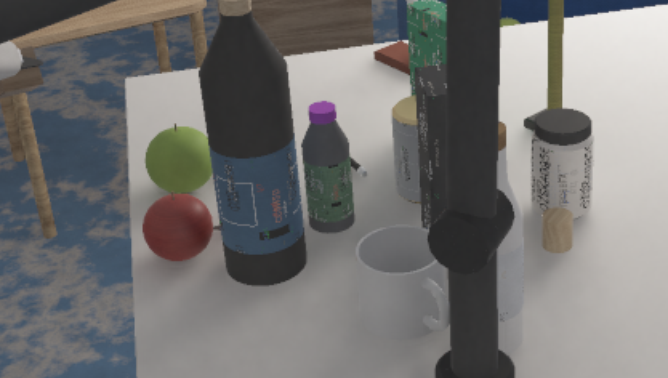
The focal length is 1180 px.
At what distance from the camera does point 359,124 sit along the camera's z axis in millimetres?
1551

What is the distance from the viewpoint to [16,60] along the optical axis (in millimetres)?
1047

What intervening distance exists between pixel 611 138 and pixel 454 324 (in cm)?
53.8

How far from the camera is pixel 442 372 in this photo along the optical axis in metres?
1.06

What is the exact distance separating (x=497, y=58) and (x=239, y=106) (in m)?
0.34

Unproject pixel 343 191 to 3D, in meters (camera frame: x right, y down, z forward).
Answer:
(0.011, 0.003, 1.308)

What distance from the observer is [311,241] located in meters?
1.32

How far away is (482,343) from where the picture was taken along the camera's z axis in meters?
1.02

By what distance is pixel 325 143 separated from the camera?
50.26 inches

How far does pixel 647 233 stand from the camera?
4.200 feet

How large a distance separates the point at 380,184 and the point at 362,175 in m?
0.03

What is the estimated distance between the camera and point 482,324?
101.1cm

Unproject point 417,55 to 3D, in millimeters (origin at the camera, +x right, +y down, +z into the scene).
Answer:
(103, -166, 1453)

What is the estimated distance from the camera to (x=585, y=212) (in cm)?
131.0

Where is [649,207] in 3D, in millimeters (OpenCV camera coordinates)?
(359, 21, 1324)
